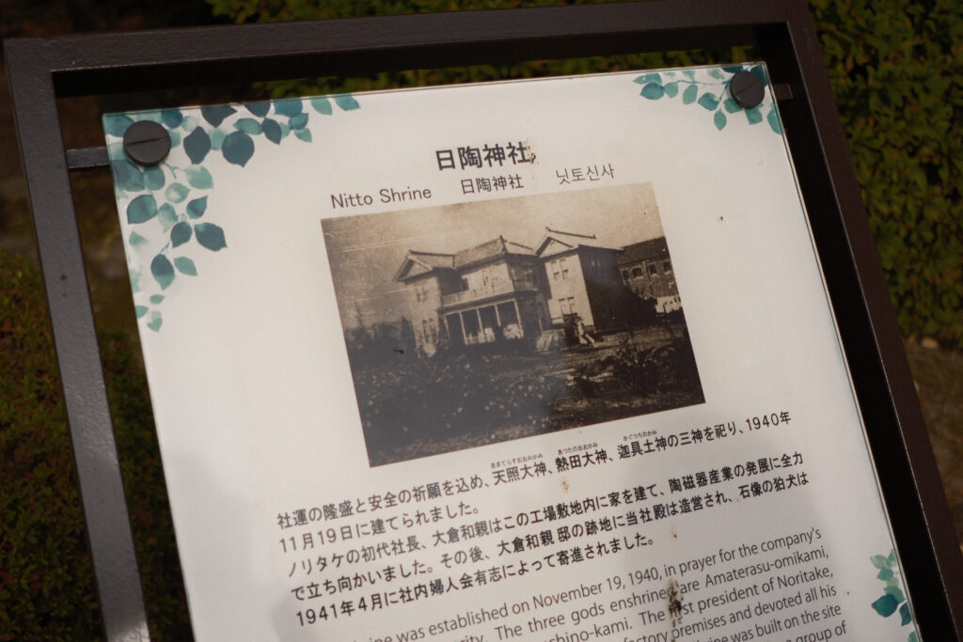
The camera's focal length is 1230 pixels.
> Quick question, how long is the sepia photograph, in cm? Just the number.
19.5
